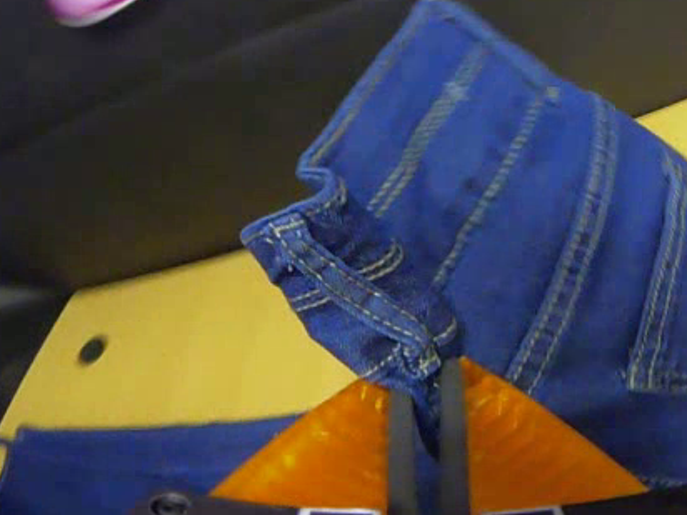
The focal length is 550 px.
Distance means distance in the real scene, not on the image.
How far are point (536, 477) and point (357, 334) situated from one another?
0.064 metres

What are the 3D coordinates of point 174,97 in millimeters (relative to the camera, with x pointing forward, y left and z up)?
(423, 148, 147)

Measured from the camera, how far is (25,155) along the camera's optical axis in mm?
454

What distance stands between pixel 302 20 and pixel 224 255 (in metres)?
0.339

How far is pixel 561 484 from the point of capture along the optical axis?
3.35 inches

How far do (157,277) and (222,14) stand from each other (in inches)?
16.07

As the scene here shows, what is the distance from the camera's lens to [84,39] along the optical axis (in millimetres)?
365

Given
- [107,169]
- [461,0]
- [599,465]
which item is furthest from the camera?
[107,169]

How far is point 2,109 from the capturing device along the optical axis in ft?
1.345

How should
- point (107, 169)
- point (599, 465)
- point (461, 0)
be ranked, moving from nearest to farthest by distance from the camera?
1. point (599, 465)
2. point (461, 0)
3. point (107, 169)

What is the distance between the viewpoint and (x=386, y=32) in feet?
1.216

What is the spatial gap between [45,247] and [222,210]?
23.6 centimetres

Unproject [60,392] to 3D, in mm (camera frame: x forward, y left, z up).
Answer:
(589, 351, -211)

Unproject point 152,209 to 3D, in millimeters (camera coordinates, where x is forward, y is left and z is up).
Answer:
(524, 196, 48)

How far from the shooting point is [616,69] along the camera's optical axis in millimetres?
394

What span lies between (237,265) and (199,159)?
0.537 ft

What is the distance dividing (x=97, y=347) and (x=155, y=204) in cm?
24.4

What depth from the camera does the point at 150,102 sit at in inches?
16.81

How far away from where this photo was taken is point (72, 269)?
0.609 metres

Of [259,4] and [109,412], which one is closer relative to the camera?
[259,4]

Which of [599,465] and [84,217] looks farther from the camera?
[84,217]

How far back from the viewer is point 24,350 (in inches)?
26.36
